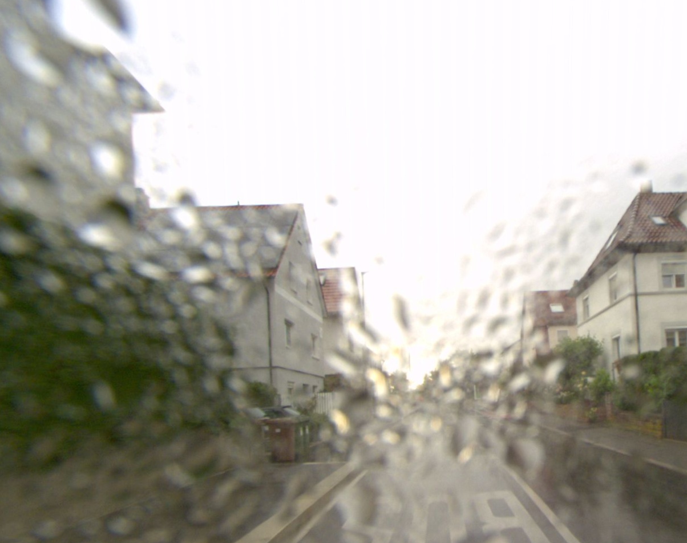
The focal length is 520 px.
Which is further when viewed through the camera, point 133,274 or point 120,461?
point 133,274

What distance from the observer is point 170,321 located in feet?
28.6

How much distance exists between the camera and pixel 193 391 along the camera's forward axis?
924 centimetres

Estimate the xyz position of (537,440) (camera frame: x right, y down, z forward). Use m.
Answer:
(15.24, 12.96, 37.51)

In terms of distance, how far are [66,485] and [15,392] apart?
143cm

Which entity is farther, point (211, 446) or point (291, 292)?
point (291, 292)

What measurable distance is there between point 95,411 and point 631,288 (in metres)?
20.0

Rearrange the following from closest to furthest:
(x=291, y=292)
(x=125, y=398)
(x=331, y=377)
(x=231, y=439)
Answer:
(x=125, y=398)
(x=231, y=439)
(x=291, y=292)
(x=331, y=377)

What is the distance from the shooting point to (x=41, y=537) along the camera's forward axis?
5971 mm

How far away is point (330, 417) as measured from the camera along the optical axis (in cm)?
2051

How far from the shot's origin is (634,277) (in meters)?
20.2

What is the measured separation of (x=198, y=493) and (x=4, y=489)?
12.3 feet

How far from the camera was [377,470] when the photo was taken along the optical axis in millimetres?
11175

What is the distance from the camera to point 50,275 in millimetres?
6373

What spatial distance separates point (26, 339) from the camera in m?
5.94

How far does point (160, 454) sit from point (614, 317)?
2055cm

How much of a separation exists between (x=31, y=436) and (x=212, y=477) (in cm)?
454

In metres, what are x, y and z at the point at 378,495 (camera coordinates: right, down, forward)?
(0.55, 3.67, 8.23)

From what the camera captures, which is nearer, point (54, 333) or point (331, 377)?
point (54, 333)

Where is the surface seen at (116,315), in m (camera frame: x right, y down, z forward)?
(-2.67, 0.63, 7.39)

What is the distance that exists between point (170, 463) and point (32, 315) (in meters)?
3.54

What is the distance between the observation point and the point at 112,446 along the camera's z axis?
7170mm

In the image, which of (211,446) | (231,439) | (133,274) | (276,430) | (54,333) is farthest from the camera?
(276,430)
